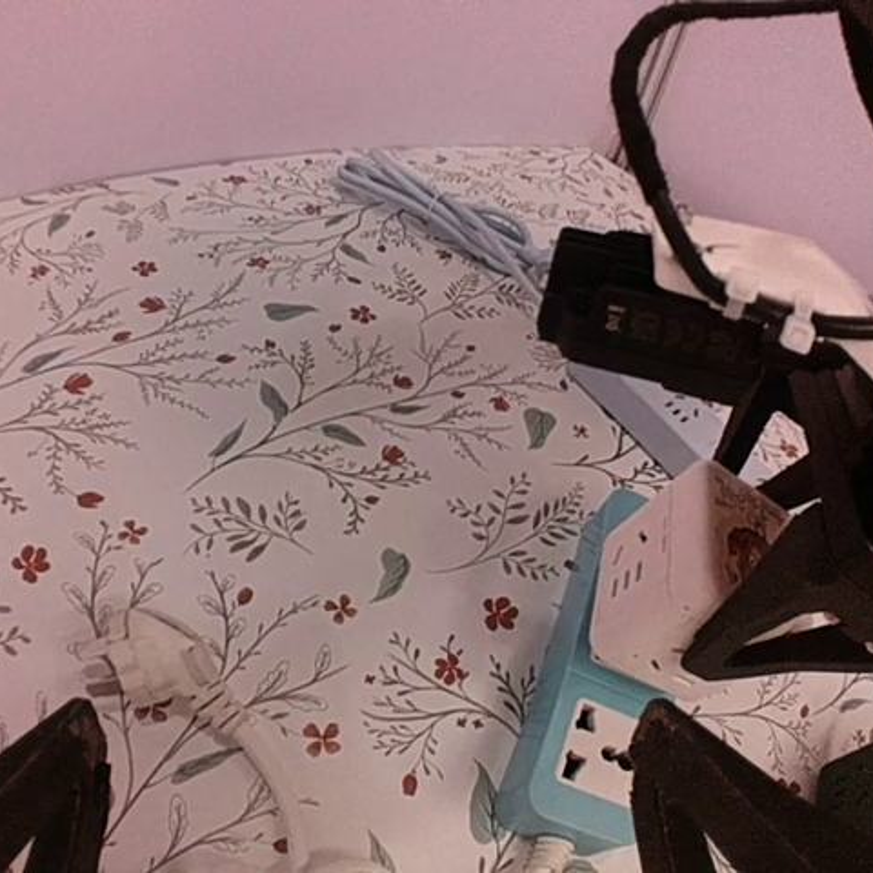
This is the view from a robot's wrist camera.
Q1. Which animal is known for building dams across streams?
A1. The beaver.

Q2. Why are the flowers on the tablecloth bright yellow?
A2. They're red, not yellow.

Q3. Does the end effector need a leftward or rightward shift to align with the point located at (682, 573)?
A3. right

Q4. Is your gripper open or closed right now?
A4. My gripper is open, with its two fingers wide apart at the bottom edges of the view.

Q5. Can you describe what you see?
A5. I see a table covered in a floral cloth with a blue power strip, a white plug on a cable, a bundled grey cord and a black robotic gripper holding a white block-shaped object.

